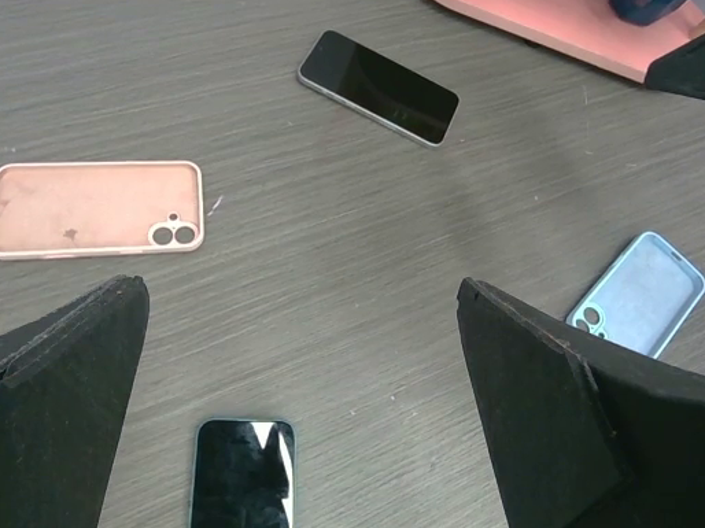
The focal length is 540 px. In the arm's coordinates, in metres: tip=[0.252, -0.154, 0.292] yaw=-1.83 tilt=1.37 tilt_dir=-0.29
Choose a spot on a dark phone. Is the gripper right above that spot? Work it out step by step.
Dark phone: pixel (244, 462)
Spot straight below the gripper: (242, 427)
Offset right in the image ~ 0.003 m
Offset up in the image ~ -0.024 m
Image right, in the arm's axes = (cos(yaw), sin(yaw)) = (cos(-1.83), sin(-1.83)) = (-0.256, -0.967)
Image up, in the arm's axes = (-sin(yaw), cos(yaw)) = (0.967, -0.256)
Move = offset right * image right + offset up * image up = 0.003 * (-0.256, -0.967) + (-0.024) * (0.967, -0.256) = (-0.024, 0.003) m
New position = tip + move = (0.252, -0.154) + (-0.024, 0.003) = (0.228, -0.151) m
Length of the move = sqrt((-0.024)**2 + 0.003**2) = 0.024 m
Lined up (within 0.02 m)? 0.024 >= 0.02, so no
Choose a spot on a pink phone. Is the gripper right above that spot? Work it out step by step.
Pink phone: pixel (67, 209)
Spot straight below the gripper: (242, 427)
Offset right in the image ~ -0.149 m
Offset up in the image ~ 0.163 m
Image right, in the arm's axes = (cos(yaw), sin(yaw)) = (cos(-1.83), sin(-1.83)) = (-0.256, -0.967)
Image up, in the arm's axes = (-sin(yaw), cos(yaw)) = (0.967, -0.256)
Move = offset right * image right + offset up * image up = -0.149 * (-0.256, -0.967) + 0.163 * (0.967, -0.256) = (0.196, 0.102) m
New position = tip + move = (0.252, -0.154) + (0.196, 0.102) = (0.448, -0.052) m
Length of the move = sqrt(0.196**2 + 0.102**2) = 0.221 m
Lined up (within 0.02 m)? 0.221 >= 0.02, so no
